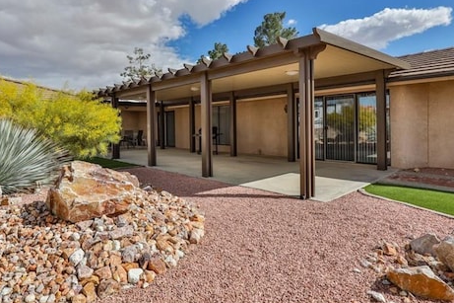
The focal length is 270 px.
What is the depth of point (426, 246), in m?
3.17
